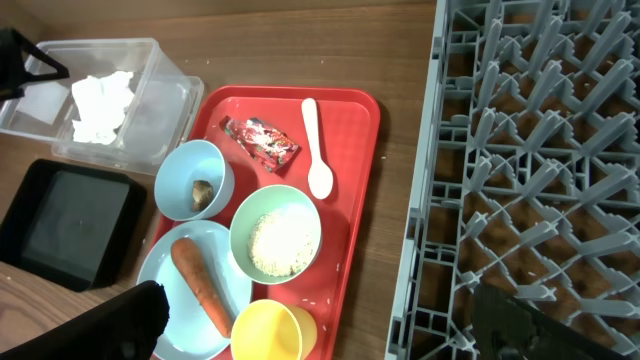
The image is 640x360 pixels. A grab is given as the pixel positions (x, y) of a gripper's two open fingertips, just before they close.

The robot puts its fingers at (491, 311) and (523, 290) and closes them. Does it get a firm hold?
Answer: No

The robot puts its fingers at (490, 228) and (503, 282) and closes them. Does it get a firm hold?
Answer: No

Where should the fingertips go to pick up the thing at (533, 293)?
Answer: [[509, 290], [568, 295]]

